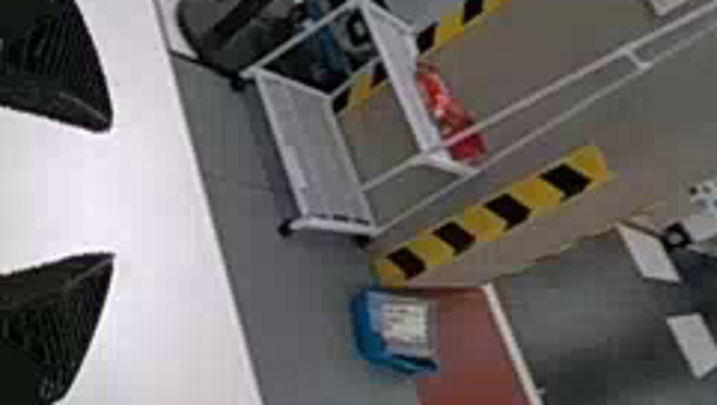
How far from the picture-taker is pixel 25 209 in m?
0.296

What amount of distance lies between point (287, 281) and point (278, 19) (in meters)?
1.129

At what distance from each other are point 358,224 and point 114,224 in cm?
171.3

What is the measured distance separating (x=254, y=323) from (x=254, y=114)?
28.52 inches

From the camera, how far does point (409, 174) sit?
2.077m

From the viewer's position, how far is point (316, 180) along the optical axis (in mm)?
2002

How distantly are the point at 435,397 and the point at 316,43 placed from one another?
132.4 centimetres

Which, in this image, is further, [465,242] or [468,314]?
[468,314]

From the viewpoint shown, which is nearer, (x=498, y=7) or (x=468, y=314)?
(x=498, y=7)

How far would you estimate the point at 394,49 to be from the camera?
6.142 feet

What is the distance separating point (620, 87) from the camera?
1745 millimetres

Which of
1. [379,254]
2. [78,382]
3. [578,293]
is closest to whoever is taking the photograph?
[78,382]

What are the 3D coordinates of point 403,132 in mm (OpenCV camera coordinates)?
(145, -233, 2149)

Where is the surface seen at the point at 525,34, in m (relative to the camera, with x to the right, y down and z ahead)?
(0.496, -0.505, 1.941)

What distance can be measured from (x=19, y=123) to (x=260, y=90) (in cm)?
170.3

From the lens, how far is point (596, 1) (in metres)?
1.833

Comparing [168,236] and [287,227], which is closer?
[168,236]

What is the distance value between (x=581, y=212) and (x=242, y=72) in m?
1.171

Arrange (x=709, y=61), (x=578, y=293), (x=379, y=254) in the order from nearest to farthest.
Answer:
(x=709, y=61), (x=379, y=254), (x=578, y=293)

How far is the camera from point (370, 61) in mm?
2301

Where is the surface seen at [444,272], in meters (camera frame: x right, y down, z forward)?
(0.298, 0.244, 2.279)

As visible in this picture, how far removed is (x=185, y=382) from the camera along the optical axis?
320 mm

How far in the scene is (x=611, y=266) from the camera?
513.7cm
